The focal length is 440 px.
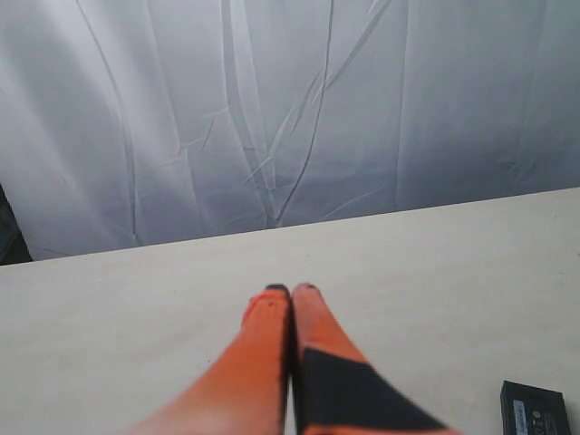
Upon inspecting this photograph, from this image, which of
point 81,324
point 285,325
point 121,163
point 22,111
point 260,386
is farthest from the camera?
point 121,163

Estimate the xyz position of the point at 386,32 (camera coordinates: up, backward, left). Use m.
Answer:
(0.279, -0.758, -0.166)

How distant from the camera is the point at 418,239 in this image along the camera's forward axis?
28.03 inches

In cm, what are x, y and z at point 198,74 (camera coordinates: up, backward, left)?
(20.5, -74.9, 15.0)

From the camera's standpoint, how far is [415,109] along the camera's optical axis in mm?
837

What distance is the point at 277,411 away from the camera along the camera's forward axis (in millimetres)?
64

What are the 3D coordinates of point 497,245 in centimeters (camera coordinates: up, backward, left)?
(-7.4, -69.6, -32.3)

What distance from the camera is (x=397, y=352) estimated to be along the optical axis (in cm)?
52.2

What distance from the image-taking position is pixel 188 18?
69.9 cm

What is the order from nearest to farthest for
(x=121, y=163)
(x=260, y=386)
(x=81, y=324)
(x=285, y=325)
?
(x=260, y=386) → (x=285, y=325) → (x=81, y=324) → (x=121, y=163)

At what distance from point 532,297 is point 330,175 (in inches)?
16.36

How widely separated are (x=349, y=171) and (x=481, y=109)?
27.7 cm

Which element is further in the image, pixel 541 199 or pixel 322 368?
pixel 541 199

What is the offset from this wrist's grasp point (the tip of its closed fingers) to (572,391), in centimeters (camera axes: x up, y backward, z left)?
(-17.1, -35.0, -29.5)

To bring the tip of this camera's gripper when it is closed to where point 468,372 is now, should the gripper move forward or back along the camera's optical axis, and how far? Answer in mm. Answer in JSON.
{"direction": "forward", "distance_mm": 377}

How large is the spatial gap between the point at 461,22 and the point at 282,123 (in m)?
0.352

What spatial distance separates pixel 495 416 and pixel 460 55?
1.954 ft

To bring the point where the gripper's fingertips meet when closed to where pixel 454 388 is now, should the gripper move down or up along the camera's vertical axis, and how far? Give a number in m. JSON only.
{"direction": "down", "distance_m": 0.172}

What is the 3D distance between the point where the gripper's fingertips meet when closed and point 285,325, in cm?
2.7

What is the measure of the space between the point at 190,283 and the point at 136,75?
1.149 ft

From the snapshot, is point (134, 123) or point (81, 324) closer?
point (81, 324)

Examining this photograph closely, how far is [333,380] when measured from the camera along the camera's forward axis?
7.4 centimetres

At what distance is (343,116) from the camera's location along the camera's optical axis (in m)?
0.824

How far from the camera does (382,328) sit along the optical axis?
21.84 inches

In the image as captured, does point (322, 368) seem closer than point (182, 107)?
Yes

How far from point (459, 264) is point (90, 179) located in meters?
0.628

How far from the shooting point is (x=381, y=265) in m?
0.659
